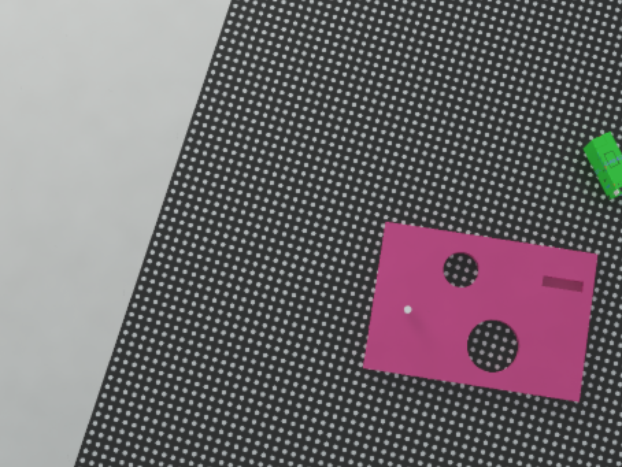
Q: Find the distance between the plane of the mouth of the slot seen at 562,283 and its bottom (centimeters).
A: Around 0.6cm
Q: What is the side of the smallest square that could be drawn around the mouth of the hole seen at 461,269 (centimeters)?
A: Around 3.5cm
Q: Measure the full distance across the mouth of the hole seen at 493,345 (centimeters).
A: Around 5.1cm
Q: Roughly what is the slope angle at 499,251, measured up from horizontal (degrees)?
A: Around 0°
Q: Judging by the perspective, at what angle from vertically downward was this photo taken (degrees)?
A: Around 9°
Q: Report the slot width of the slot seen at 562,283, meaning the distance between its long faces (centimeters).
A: Around 1.0cm
